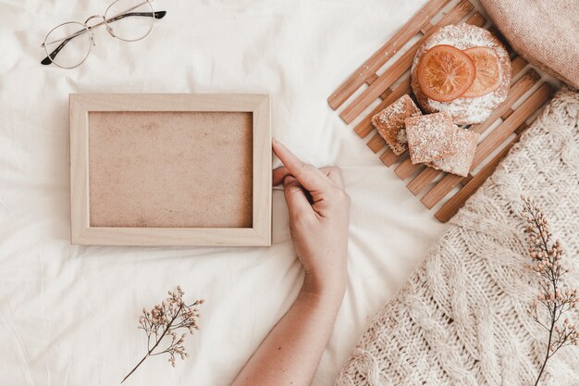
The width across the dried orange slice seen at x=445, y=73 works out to 0.063 metres.
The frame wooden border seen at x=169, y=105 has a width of 0.216 metres.
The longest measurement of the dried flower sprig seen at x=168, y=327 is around 0.123 metres.
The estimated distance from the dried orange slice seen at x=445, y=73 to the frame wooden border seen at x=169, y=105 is 0.301 metres.
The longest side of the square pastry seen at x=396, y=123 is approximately 0.066 metres.
